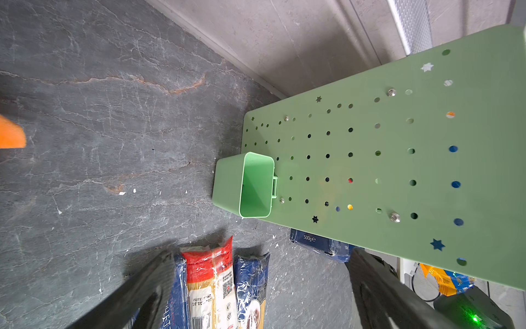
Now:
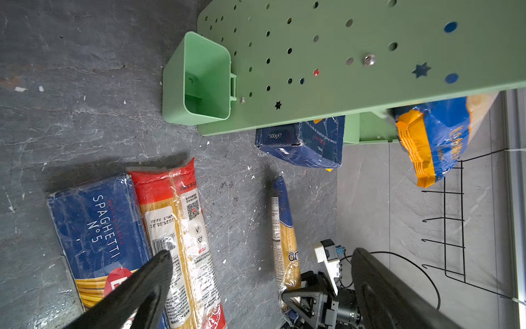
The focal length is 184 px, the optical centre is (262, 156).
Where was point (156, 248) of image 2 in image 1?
[194, 326]
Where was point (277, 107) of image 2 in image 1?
[314, 220]
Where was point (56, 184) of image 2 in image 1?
[131, 267]
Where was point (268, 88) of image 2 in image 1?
[306, 201]
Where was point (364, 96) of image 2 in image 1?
[391, 244]
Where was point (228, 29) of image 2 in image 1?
[273, 136]
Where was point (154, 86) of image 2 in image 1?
[208, 175]
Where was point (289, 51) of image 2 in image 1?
[327, 179]
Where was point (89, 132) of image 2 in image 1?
[159, 221]
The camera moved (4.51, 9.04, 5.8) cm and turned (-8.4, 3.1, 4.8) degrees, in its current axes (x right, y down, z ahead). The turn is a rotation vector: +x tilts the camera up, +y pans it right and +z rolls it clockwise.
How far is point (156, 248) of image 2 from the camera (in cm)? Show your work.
Match in image 1: (194, 326)
Lens distortion: small, but non-square pixels can throw off triangulation
Estimated depth: about 25.2 cm
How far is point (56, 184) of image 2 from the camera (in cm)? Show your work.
Match in image 1: (131, 267)
Lens distortion: small, but non-square pixels can throw off triangulation
Estimated depth: about 20.4 cm
